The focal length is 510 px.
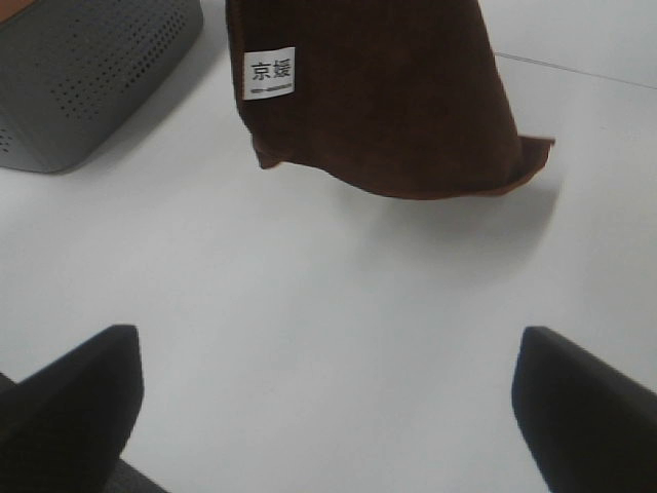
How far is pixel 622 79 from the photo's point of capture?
1.731ft

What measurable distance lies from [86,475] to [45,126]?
46.7 cm

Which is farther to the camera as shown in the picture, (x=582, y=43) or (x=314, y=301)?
(x=582, y=43)

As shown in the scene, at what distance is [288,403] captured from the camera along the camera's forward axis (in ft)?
1.213

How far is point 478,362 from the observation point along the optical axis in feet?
1.228

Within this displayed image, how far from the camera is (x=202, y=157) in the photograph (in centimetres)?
52.8

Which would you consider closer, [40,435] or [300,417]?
[40,435]

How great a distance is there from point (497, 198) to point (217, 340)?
0.883ft

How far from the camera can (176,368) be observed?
1.293ft

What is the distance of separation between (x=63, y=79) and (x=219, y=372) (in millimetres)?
304

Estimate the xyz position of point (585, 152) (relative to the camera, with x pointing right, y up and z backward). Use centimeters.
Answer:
(23.9, 7.1, -48.1)

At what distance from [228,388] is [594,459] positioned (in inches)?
12.73

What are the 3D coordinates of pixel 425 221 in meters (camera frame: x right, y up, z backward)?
(0.085, 0.007, -0.452)

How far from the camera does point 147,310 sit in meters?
0.426

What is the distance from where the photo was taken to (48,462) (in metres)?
0.083

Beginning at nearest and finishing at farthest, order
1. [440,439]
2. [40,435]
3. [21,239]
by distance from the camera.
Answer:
[40,435] < [440,439] < [21,239]

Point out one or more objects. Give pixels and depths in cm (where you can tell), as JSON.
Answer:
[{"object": "gray basket", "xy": [82, 73], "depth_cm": 49.0}, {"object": "label", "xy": [268, 73]}, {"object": "towel", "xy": [380, 92]}]

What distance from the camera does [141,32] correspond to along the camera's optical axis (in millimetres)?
537
